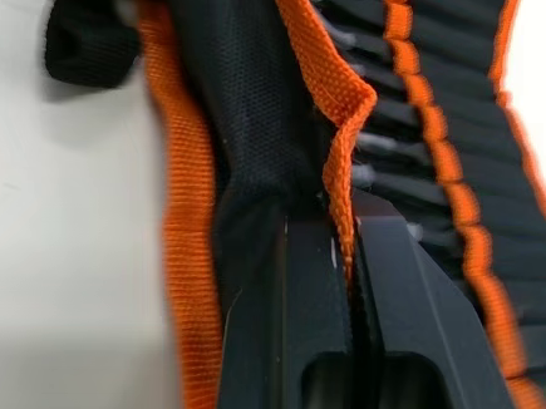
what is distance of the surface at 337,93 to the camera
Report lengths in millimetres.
The distance from the camera to the surface at 337,93 is 96 millimetres.
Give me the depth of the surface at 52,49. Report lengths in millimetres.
The estimated depth of the surface at 52,49 from the camera is 105 millimetres.
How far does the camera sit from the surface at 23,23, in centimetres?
In camera coordinates, the surface at 23,23 has a depth of 10.8 centimetres.
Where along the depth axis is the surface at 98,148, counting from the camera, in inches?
Seen from the camera, the surface at 98,148 lies at a depth of 4.2 inches.
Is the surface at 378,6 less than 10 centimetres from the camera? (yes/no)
No.
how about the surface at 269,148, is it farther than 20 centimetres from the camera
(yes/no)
No.
